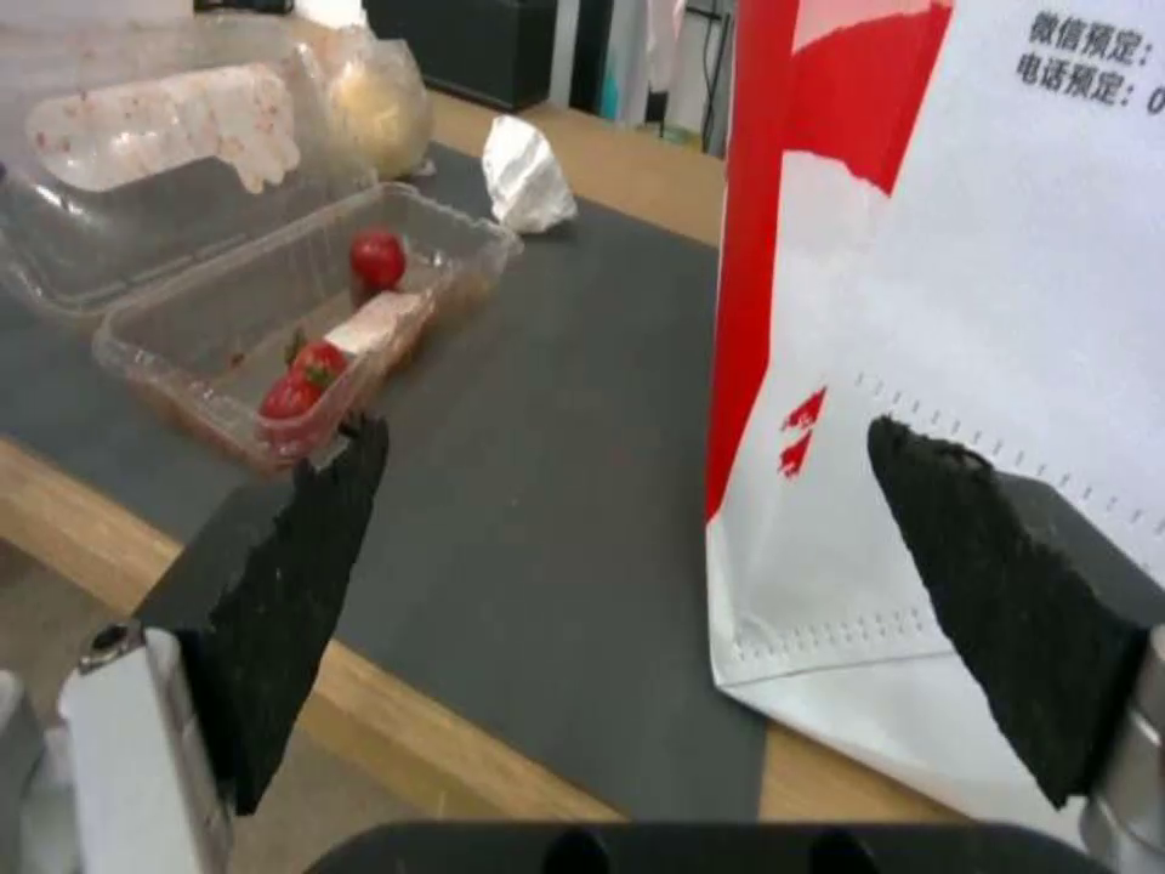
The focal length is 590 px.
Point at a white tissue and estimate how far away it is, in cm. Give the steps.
Pixel: (528, 186)
Edges: (488, 188), (555, 160)
Size in pixels = √((555 - 488)² + (188 - 160)²) = 73 px
Actual size ≈ 5.1 cm
Distance from the camera = focal length × actual size / size in pixels = 590 × 5.1 / 73 = 41.2 cm
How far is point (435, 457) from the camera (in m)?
0.259
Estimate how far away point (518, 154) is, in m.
0.411
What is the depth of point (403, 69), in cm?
43.9
